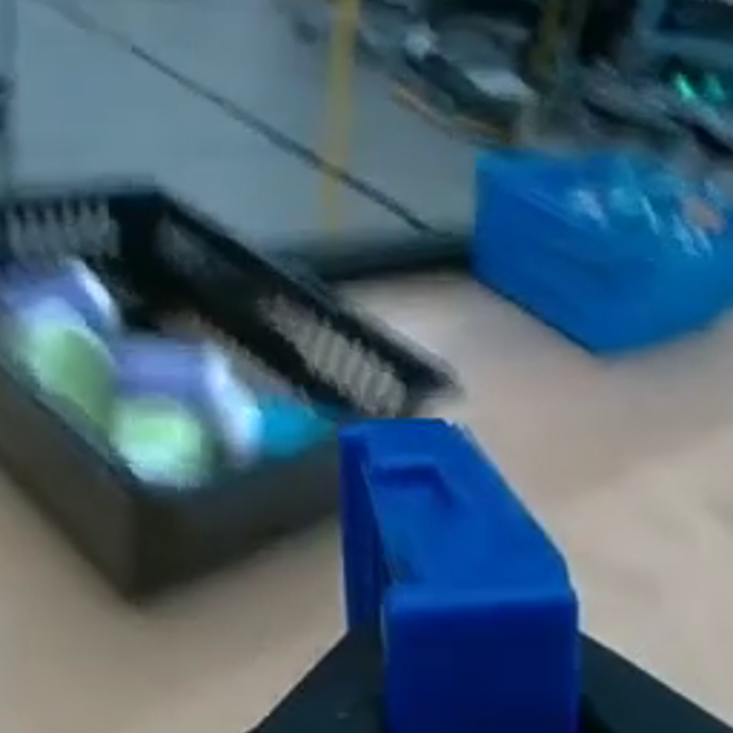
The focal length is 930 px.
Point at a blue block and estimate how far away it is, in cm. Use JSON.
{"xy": [453, 562], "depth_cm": 8.3}
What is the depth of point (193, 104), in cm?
337.4
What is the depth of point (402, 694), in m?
0.077
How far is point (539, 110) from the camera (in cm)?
378.9
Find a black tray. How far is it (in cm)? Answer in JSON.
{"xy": [153, 534], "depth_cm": 21.5}
